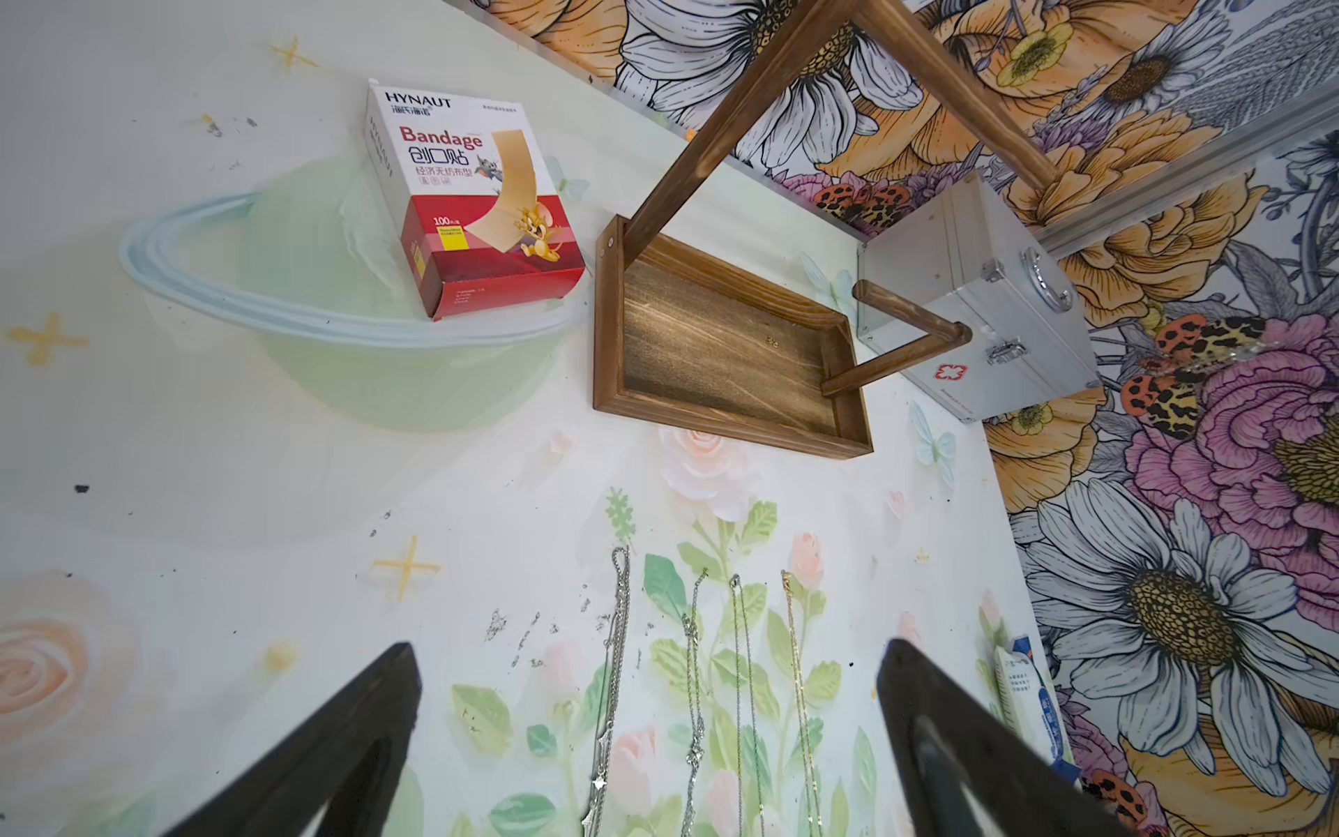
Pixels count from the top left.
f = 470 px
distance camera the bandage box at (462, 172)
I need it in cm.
It's about 30.8 cm away.
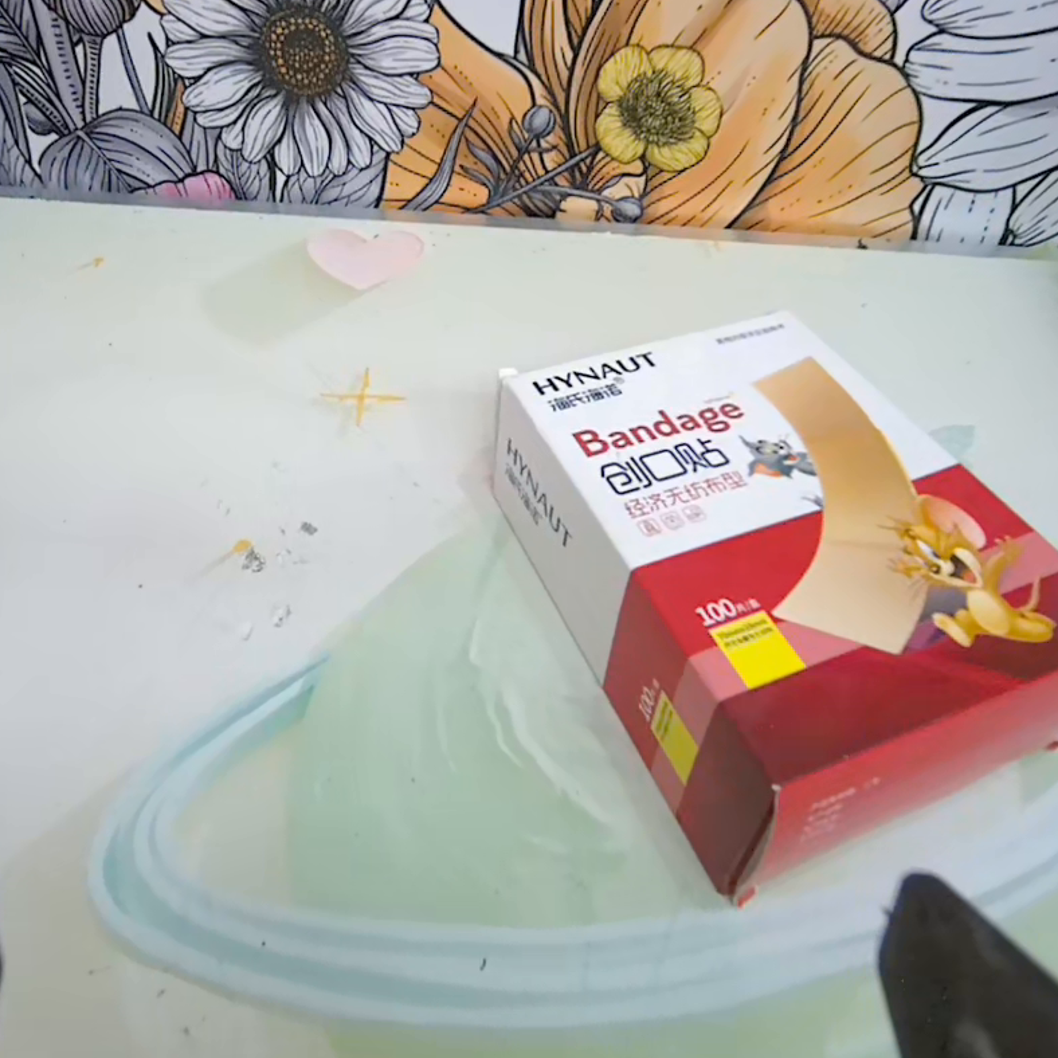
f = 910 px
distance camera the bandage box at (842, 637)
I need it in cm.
It's about 19.9 cm away.
